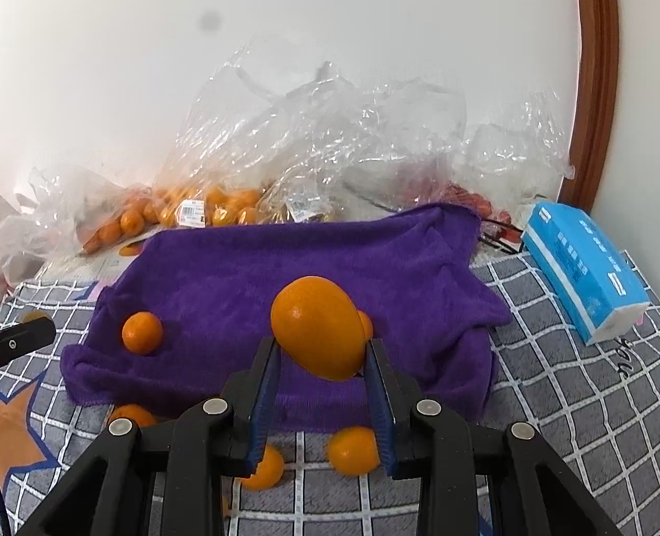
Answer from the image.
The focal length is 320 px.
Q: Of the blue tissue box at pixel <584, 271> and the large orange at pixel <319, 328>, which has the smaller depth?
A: the large orange
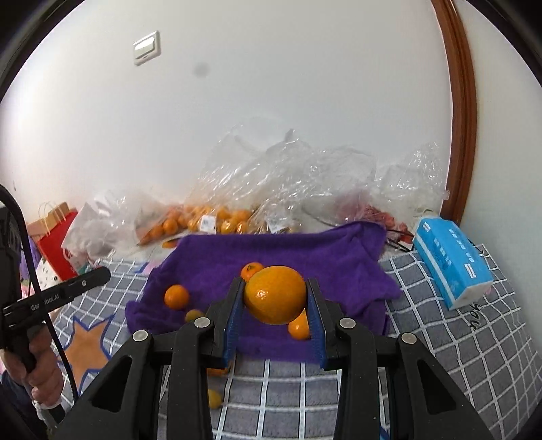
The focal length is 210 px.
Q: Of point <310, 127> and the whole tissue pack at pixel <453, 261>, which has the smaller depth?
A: the whole tissue pack at pixel <453, 261>
